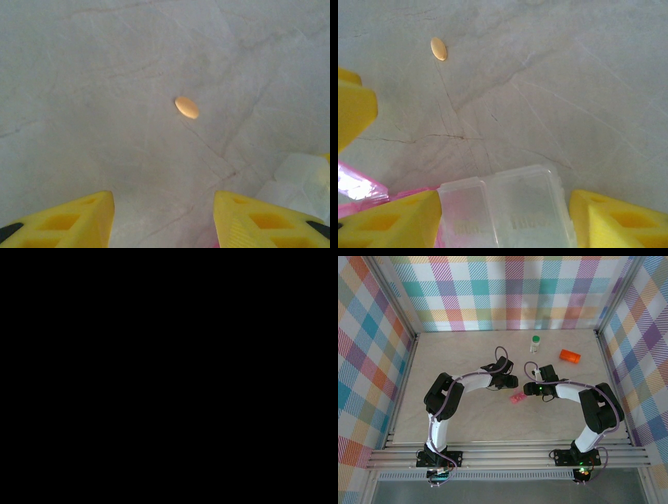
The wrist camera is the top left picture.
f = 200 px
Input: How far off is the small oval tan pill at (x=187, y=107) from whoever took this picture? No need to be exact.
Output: 0.11 metres
